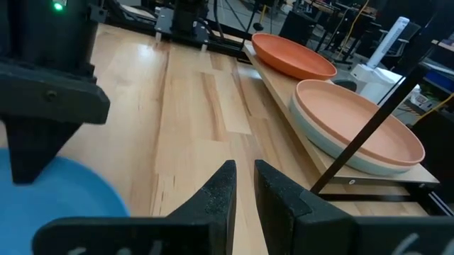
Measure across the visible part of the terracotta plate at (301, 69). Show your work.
Real span ≈ 18.9 cm
Edge pixels: (252, 40), (331, 77)
Span in pixels = √((331 - 252)² + (77 - 40)²) = 87 px
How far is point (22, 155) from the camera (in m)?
0.17
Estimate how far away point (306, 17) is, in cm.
363.8
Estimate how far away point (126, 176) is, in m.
0.23
